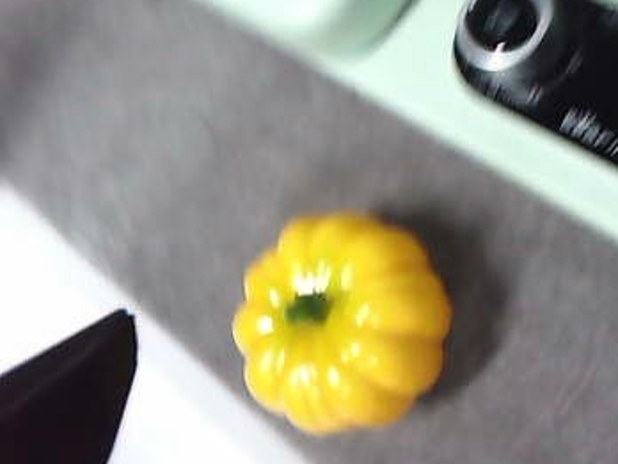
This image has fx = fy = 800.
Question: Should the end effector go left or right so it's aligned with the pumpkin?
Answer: Looks like left.

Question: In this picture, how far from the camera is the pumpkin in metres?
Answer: I'd say 0.283m.

